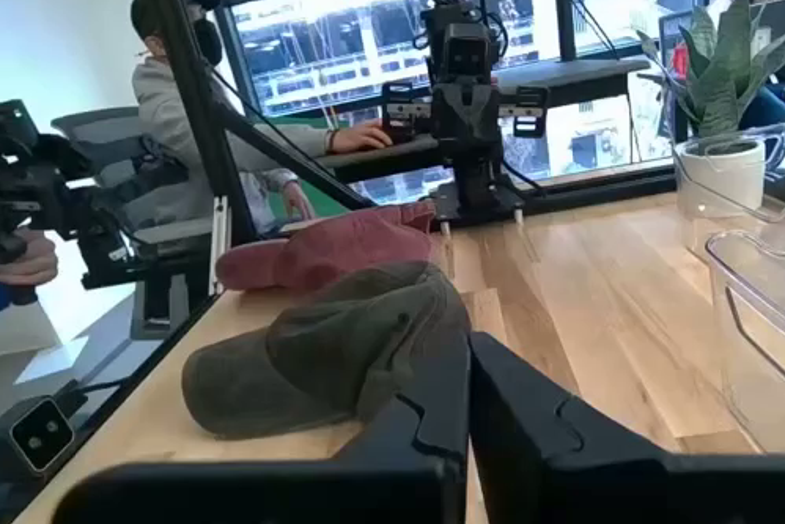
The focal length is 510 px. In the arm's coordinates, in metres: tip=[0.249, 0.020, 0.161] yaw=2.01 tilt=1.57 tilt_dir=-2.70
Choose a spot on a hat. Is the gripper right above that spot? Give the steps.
Hat: at (312, 372)
Where the gripper would land: below the image
Gap right in the image: about -0.124 m
Gap up in the image: about 0.237 m
Image right, in the arm's axes = (cos(yaw), sin(yaw)) = (cos(2.01), sin(2.01)) = (-0.425, 0.905)
Image up, in the arm's axes = (-sin(yaw), cos(yaw)) = (-0.905, -0.425)
Move = gap right * image right + gap up * image up = -0.124 * (-0.425, 0.905) + 0.237 * (-0.905, -0.425) = (-0.162, -0.213) m
Target = tip + move = (0.249, 0.020) + (-0.162, -0.213) = (0.087, -0.193) m
Length of the move = sqrt((-0.162)^2 + (-0.213)^2) = 0.268 m
Lined up (within 0.02 m)? 0.268 >= 0.02, so no
